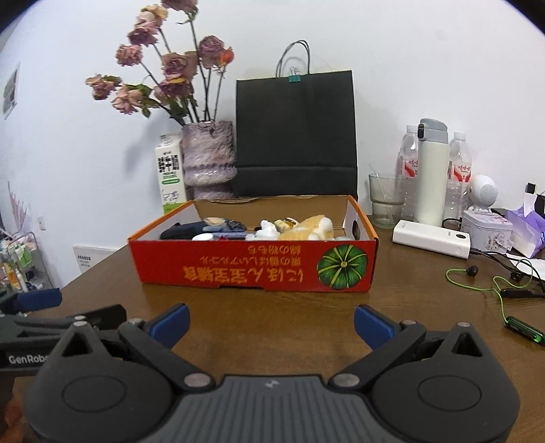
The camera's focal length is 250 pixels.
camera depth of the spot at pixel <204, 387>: 5.2 cm
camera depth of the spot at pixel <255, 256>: 29.3 cm
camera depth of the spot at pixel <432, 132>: 36.5 cm
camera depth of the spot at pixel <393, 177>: 54.6 cm
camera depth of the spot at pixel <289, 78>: 44.6 cm
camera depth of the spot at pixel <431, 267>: 33.6 cm
